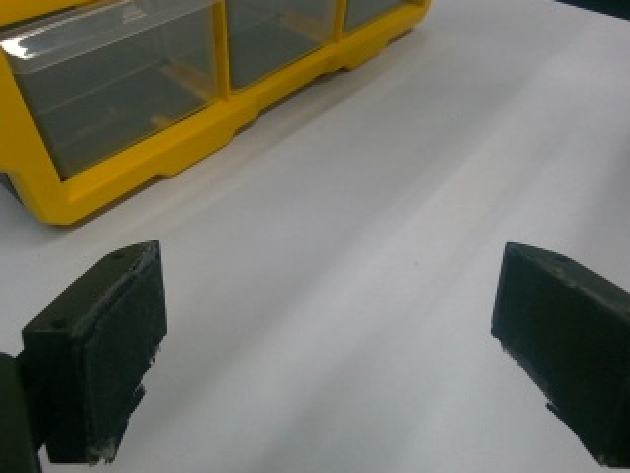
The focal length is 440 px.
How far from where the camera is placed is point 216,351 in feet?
0.654

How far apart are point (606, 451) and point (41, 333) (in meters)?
0.085

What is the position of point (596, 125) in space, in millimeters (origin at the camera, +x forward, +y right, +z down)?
(350, 219, -86)

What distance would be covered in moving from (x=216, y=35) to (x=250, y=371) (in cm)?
18.9

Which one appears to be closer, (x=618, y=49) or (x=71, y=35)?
(x=71, y=35)

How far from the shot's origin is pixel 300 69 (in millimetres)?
326

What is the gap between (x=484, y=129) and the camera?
0.333 meters

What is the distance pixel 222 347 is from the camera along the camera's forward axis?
0.201 meters

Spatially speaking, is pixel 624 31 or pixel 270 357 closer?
pixel 270 357

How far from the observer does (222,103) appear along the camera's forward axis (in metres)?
0.283

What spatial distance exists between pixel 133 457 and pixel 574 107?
0.394m

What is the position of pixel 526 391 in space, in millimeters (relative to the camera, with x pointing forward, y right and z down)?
(202, 95, 70)

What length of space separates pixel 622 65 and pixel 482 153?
224mm

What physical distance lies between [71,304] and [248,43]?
0.804ft

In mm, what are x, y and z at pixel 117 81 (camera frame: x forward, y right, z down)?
(215, -100, -78)

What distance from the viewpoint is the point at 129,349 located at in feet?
0.261

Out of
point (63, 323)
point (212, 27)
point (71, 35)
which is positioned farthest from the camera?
point (212, 27)

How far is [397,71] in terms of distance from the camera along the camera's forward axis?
1.247 ft

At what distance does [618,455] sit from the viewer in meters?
0.064

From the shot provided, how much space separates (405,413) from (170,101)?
20.8cm

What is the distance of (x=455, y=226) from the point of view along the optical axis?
0.265 meters

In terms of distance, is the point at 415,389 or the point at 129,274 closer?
the point at 129,274

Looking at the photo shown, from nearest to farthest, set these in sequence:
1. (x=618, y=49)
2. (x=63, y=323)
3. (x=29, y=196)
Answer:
(x=63, y=323) < (x=29, y=196) < (x=618, y=49)
